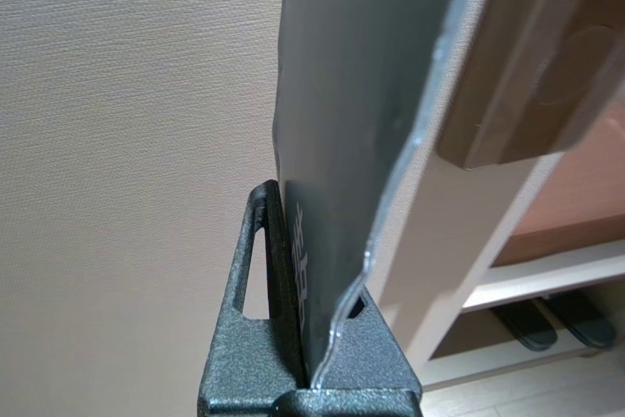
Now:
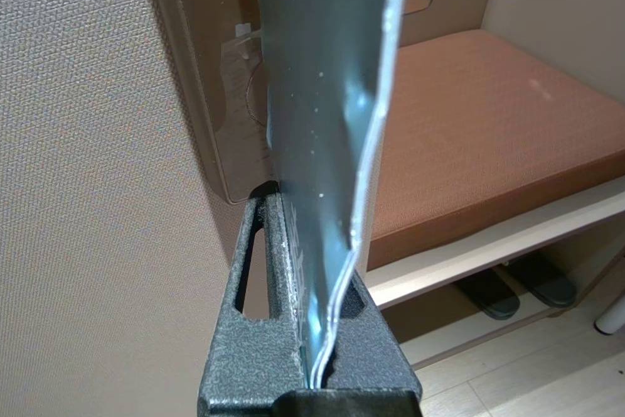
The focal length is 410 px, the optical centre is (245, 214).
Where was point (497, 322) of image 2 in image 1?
[531, 353]
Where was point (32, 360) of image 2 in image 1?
[213, 293]
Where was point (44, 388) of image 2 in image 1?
[205, 324]
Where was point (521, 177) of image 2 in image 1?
[596, 210]
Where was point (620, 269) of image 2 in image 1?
out of view
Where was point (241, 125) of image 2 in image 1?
[516, 97]
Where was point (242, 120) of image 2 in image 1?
[520, 92]
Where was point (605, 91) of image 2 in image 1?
out of view
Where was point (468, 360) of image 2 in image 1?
[496, 386]
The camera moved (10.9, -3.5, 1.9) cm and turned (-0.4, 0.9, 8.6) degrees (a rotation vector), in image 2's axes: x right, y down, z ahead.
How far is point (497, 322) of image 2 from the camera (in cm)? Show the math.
Match in image 1: (531, 353)
Lens distortion: small
Without the rotation = (531, 353) rotated by (0.4, -0.9, -8.6) degrees = (538, 305)
Parallax in x = 538 − 497 = 41 px
Pixels from centre = 538 − 245 = 293 px
Depth = (focal length × move right − pixels from centre × move ahead) / parallax = (410 × 10.9 − 293 × 1.9) / 41 = (4469 − 556.7) / 41 = 3912.3 / 41 = 95.4 cm
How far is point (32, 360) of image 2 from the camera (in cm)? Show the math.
Match in image 1: (213, 293)
Lens distortion: small
Without the rotation = (213, 293) rotated by (0.4, -0.9, -8.6) degrees = (219, 295)
Parallax in x = 219 − 32 = 187 px
Pixels from centre = 219 − 245 = -26 px
Depth = (focal length × move right − pixels from centre × move ahead) / parallax = (410 × 10.9 − (-26) × 1.9) / 187 = (4469 − (-49.4)) / 187 = 4518.4 / 187 = 24.2 cm
